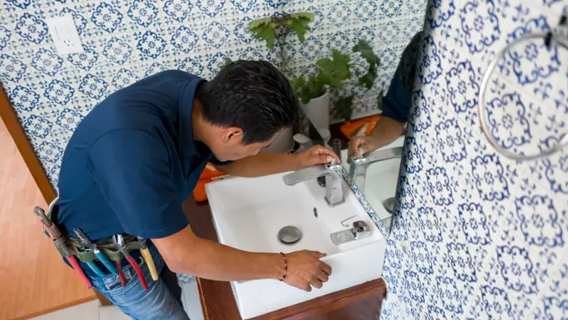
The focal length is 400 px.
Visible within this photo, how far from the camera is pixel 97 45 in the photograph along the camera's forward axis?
1.36 metres

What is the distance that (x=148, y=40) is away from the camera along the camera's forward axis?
1.39 m

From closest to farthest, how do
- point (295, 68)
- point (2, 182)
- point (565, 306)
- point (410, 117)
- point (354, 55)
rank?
point (565, 306) < point (410, 117) < point (354, 55) < point (295, 68) < point (2, 182)

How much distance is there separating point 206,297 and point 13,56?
40.0 inches

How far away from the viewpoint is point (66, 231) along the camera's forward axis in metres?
1.08

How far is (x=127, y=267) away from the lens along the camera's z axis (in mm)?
1148

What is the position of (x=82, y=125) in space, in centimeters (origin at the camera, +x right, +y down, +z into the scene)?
(-44, -8, 88)

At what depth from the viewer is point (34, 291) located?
6.92ft

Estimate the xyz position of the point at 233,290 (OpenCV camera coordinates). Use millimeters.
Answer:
(-143, 369, 1133)

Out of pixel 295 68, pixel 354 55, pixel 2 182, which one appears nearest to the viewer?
pixel 354 55

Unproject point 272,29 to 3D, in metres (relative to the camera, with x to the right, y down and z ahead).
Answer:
(-0.04, -0.45, 1.37)

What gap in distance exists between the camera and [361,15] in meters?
1.18

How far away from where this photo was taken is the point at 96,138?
795 millimetres

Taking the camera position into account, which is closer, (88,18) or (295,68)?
(88,18)

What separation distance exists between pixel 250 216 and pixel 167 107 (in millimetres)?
546

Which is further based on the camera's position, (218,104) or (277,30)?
(277,30)

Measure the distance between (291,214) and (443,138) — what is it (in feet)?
2.26

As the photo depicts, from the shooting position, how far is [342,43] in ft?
4.43

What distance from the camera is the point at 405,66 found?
0.81 metres

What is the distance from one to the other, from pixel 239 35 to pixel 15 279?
1.84 metres

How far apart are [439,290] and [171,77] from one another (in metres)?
0.80

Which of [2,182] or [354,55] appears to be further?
[2,182]

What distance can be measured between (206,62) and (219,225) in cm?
64
